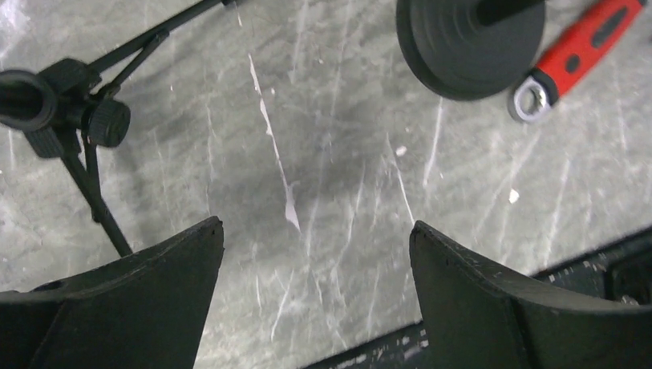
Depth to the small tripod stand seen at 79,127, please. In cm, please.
14.4 cm
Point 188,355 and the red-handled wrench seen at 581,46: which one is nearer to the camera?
point 188,355
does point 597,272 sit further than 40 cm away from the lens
no
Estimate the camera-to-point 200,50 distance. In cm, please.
20.4 cm
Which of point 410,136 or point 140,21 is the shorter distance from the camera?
point 140,21
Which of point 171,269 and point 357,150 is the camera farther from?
point 357,150
